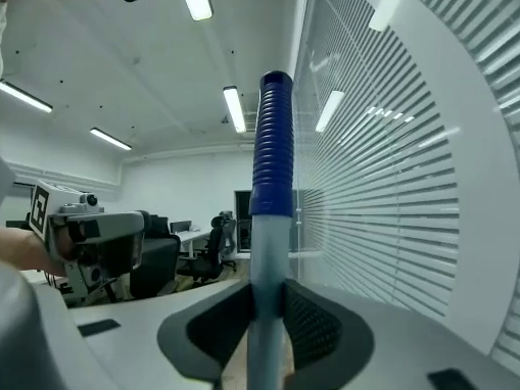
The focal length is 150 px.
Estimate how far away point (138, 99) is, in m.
2.321
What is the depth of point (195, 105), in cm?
294.9
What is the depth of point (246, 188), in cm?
425.6
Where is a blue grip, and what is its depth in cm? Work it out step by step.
Position in the image: (271, 197)
Opposite edges: (255, 143), (292, 143)
Size in the image = 292 - 255 = 37 px
Actual size ~ 2.6 cm
Depth = focal length * actual size / size in the image = 150 * 2.6 / 37 = 10.5 cm
